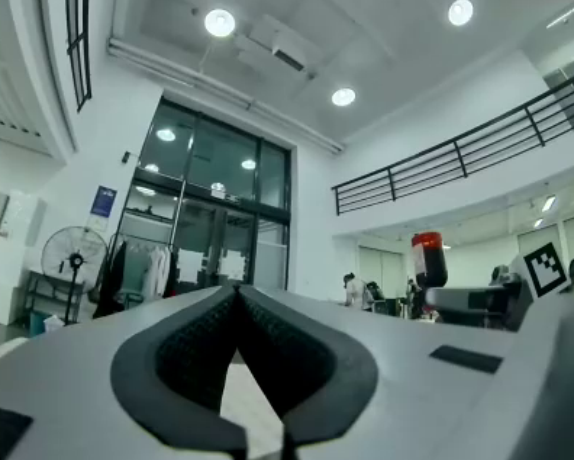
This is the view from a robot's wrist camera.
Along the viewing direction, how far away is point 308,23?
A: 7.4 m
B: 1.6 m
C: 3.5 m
C: 3.5 m
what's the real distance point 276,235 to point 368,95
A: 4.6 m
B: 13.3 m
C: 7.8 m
A: 4.6 m
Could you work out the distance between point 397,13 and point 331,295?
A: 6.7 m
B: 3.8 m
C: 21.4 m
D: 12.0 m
A: 6.7 m
